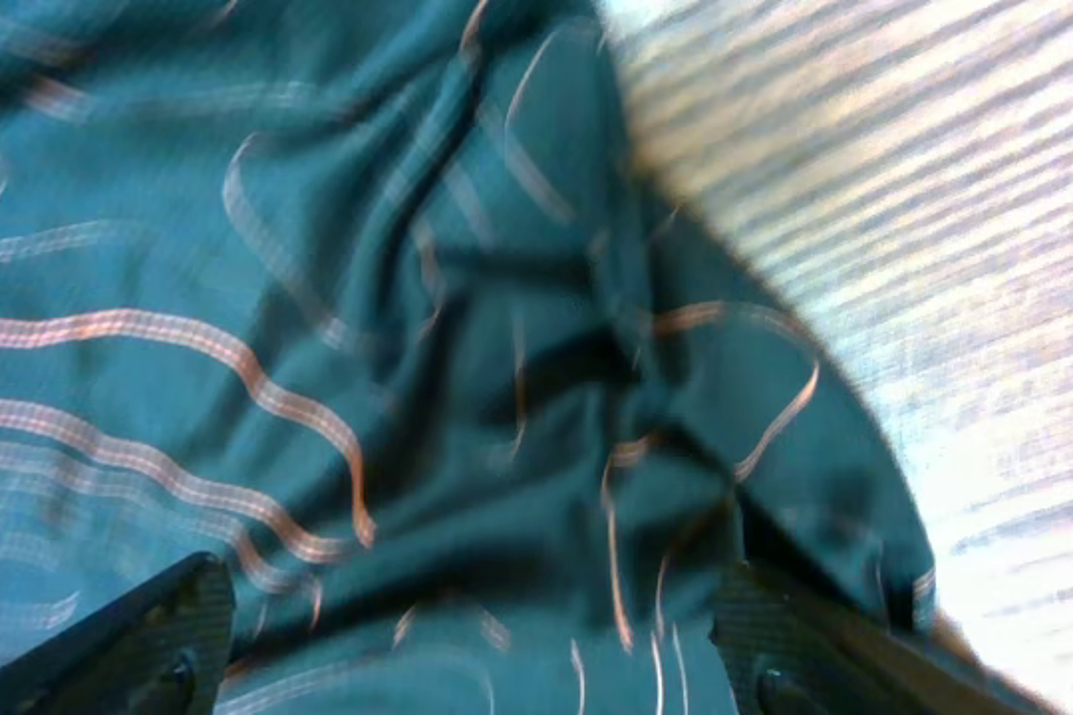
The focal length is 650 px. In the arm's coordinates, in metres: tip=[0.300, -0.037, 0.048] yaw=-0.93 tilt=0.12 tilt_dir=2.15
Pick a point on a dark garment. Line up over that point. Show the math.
Dark garment: at (295, 316)
Where the gripper would land: (503, 403)
Error right in the picture ≈ -0.048 m
Error up in the picture ≈ 0.019 m
Picture right, in the arm's axes = (cos(yaw), sin(yaw)) = (cos(-0.93), sin(-0.93)) = (0.598, -0.802)
Picture up, in the arm's axes = (-sin(yaw), cos(yaw)) = (0.802, 0.598)
Move = error right × picture right + error up × picture up = -0.048 × (0.598, -0.802) + 0.019 × (0.802, 0.598) = (-0.013, 0.050) m
Goal = tip + move = (0.300, -0.037) + (-0.013, 0.050) = (0.287, 0.013) m
Length of the move = √((-0.013)² + 0.050²) = 0.052 m
Lined up before moving (within 0.02 m)? 0.052 ≥ 0.02, so no
